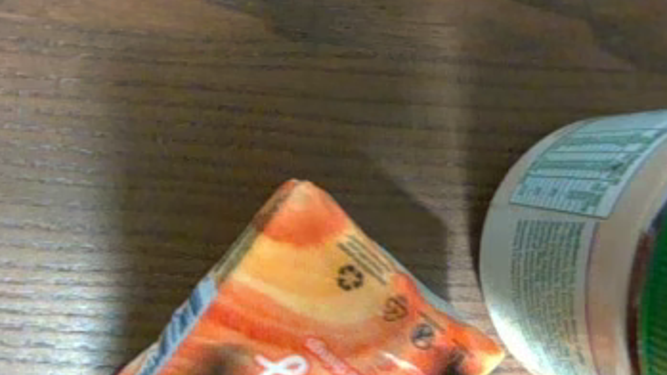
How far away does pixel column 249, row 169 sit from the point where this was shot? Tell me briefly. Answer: Roughly 14.3 centimeters from the viewpoint.
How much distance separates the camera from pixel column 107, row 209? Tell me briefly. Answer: Close to 13.8 centimeters.
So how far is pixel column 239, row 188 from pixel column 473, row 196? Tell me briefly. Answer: Just about 5.6 centimeters.
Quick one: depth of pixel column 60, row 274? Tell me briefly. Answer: Looks like 13.7 centimeters.
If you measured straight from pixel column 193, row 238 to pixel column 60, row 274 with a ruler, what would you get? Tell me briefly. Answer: Around 3.0 centimeters.
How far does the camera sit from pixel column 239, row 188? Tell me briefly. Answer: Pixel column 239, row 188 sits about 14.3 centimeters away.
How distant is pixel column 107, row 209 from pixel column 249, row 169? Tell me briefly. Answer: ~3.3 centimeters
